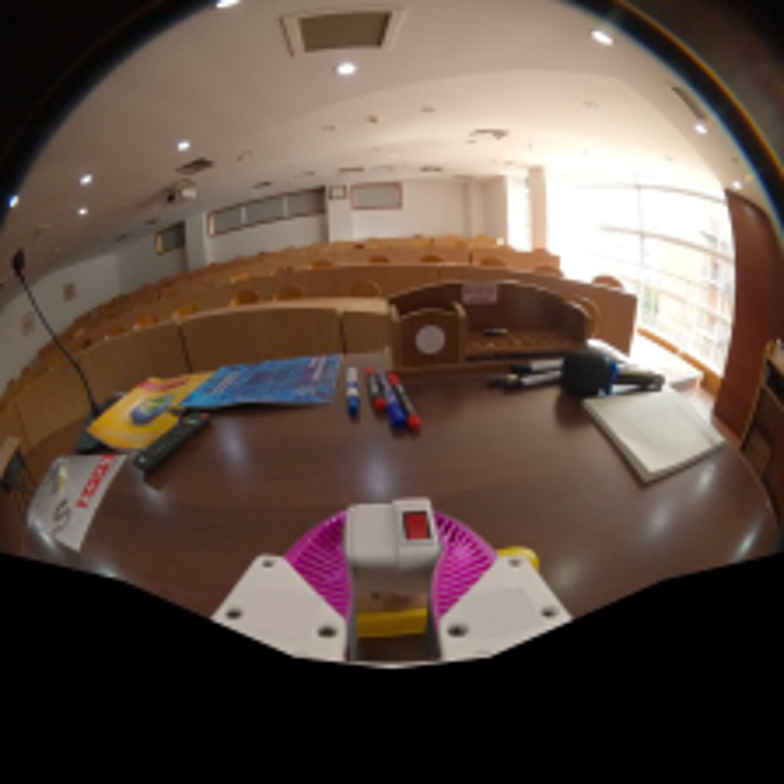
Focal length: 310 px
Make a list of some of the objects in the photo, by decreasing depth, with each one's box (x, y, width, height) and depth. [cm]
wooden chair: [273, 284, 31, 17]; 283.3 cm
wooden chair: [350, 280, 32, 18]; 244.3 cm
blue booklet: [178, 354, 165, 56]; 52.7 cm
red marker: [364, 368, 21, 45]; 45.8 cm
yellow booklet: [88, 374, 122, 78]; 42.6 cm
black microphone: [560, 350, 105, 46]; 41.1 cm
blue marker: [378, 374, 28, 56]; 39.3 cm
black remote control: [133, 413, 77, 59]; 34.0 cm

